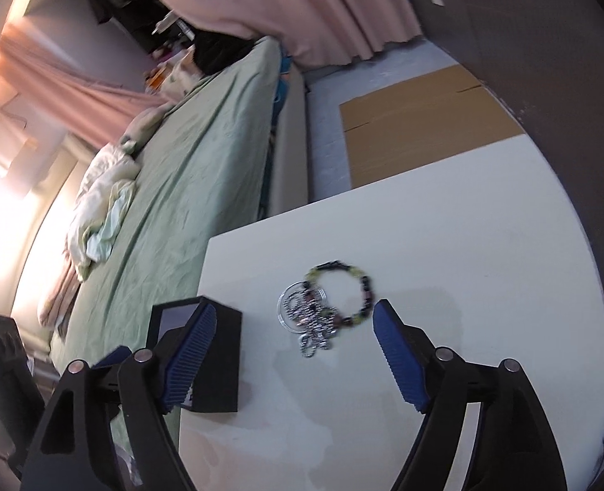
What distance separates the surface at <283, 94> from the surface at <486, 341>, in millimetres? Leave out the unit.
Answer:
1053
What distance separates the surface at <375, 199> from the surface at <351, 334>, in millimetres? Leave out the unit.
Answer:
136
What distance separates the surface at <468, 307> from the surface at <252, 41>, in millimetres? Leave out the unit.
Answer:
1473
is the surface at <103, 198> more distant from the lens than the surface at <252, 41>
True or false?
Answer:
False.
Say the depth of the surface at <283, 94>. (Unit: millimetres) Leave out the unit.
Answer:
916
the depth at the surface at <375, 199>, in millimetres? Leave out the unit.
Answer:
255
